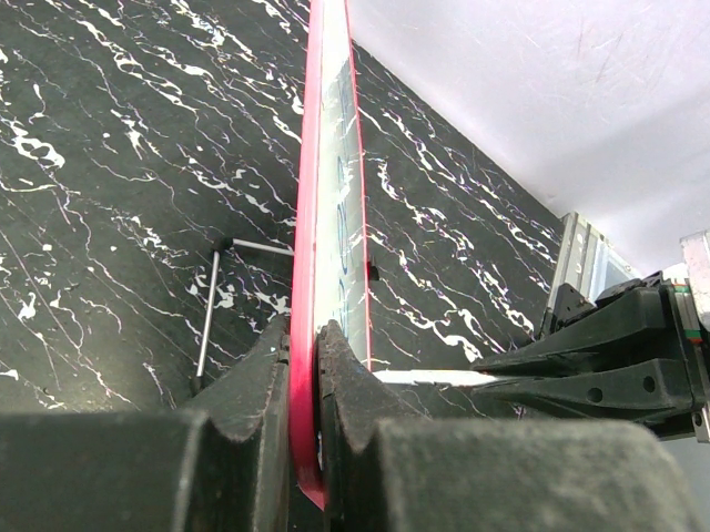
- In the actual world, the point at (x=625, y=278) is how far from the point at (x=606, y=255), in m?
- 0.048m
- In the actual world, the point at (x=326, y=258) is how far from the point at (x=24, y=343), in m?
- 0.271m
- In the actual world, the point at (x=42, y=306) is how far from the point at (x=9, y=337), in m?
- 0.031m
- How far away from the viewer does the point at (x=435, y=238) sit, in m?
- 0.612m
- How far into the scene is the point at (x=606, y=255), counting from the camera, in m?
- 0.826m
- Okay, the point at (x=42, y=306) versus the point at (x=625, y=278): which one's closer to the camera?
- The point at (x=42, y=306)
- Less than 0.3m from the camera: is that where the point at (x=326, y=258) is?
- Yes
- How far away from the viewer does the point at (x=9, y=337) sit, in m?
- 0.305m
